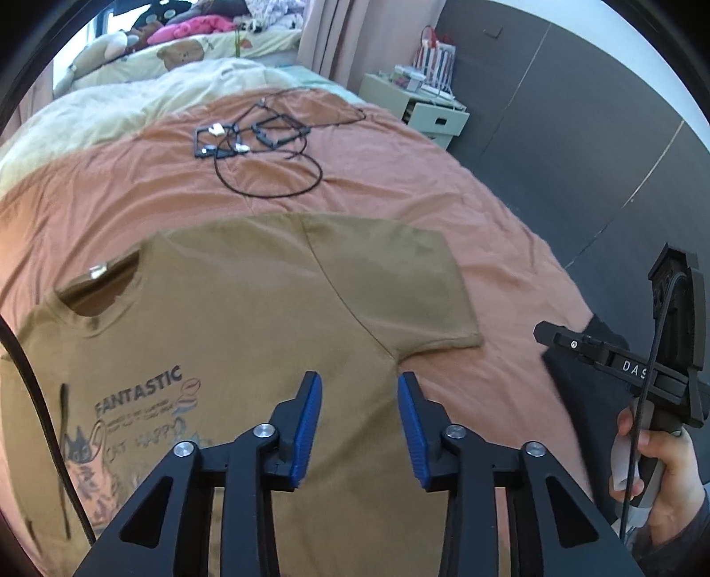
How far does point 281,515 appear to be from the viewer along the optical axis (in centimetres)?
15.8

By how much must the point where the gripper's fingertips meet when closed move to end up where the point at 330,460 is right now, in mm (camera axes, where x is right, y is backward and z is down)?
(-21, -59, 86)

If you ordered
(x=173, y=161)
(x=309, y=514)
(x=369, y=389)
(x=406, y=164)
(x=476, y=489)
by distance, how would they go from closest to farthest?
(x=476, y=489) < (x=309, y=514) < (x=369, y=389) < (x=173, y=161) < (x=406, y=164)

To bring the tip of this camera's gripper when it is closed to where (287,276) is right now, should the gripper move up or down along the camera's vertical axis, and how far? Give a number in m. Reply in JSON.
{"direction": "up", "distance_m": 0.065}

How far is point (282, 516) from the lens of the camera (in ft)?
0.517

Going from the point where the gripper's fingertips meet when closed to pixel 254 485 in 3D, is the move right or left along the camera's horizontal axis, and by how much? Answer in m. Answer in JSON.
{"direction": "left", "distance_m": 0.025}

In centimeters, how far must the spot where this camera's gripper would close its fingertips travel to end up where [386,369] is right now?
11.3

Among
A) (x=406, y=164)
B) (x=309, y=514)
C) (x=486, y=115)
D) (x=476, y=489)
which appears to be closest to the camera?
(x=476, y=489)

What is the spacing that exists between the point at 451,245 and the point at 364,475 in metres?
0.303

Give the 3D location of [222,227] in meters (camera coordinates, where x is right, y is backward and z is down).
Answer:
(-0.157, -0.283, -0.094)

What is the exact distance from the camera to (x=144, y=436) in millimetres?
160

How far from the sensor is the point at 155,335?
0.208 metres

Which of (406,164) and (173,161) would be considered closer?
(173,161)

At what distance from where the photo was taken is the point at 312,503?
0.168 meters

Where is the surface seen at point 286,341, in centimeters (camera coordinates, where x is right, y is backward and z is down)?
(-6.2, -23.6, 3.1)

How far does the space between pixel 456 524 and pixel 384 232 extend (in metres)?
0.326

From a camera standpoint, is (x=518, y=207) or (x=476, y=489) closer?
(x=476, y=489)

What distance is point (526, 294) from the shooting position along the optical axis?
339 millimetres

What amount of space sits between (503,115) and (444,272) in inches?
46.83

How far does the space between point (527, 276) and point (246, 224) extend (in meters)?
0.405

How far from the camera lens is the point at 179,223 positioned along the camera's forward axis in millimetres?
278

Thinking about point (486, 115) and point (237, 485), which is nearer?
point (237, 485)

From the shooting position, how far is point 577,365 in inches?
10.91

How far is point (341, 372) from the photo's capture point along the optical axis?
230mm

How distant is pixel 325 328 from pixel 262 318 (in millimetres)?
60

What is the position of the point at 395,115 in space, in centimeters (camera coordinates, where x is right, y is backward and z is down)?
(16.9, -96.0, -83.2)

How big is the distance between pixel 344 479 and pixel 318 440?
0.039 m
